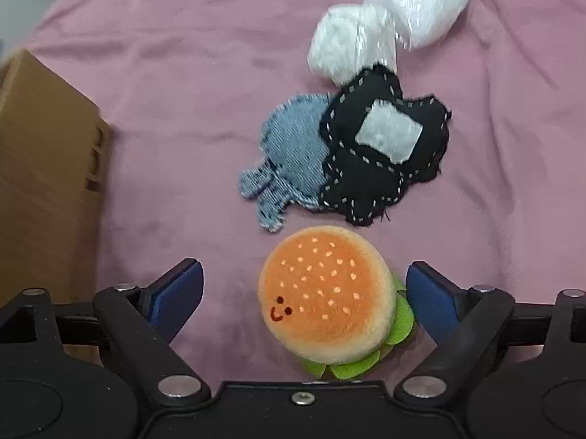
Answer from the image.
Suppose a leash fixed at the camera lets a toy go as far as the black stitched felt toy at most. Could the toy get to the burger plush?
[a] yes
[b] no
a
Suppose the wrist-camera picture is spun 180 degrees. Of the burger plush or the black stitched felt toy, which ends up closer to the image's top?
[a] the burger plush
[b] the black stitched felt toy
a
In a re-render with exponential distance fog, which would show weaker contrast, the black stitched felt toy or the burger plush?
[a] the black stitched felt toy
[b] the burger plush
a
